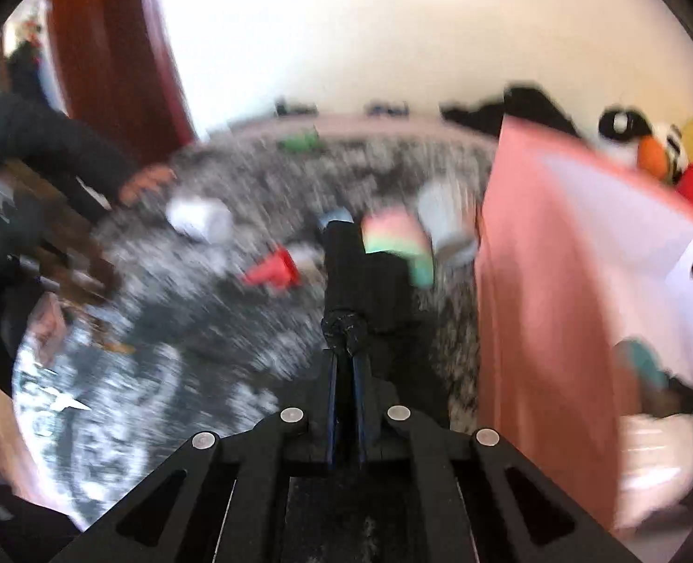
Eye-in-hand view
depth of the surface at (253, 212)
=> Roughly 13.1 inches from the viewpoint.
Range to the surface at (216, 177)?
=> Roughly 16.1 inches from the viewpoint.
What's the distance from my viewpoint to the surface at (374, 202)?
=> Close to 12.7 inches.
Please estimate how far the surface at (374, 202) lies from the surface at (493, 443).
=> They're about 11.7 inches apart.
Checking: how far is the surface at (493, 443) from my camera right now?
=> Around 2.3 inches.
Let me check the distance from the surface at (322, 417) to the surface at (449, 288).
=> Estimated: 7.5 inches.
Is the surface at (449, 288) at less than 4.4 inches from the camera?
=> Nope.
